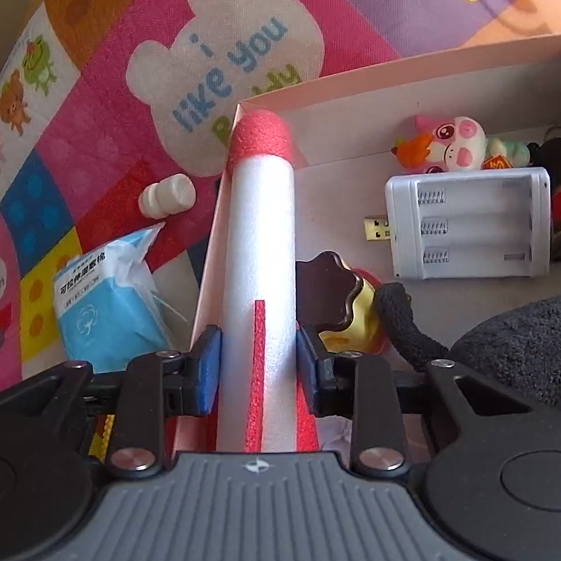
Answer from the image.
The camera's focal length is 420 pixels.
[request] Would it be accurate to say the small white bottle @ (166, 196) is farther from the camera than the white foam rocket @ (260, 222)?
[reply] yes
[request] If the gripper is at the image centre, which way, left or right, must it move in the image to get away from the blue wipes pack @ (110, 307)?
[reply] right
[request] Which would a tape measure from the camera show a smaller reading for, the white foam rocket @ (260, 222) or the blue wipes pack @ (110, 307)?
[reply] the white foam rocket
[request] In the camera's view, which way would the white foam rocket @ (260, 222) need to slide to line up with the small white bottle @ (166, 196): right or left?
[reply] left
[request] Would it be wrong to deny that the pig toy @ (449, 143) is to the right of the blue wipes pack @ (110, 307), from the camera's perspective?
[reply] yes
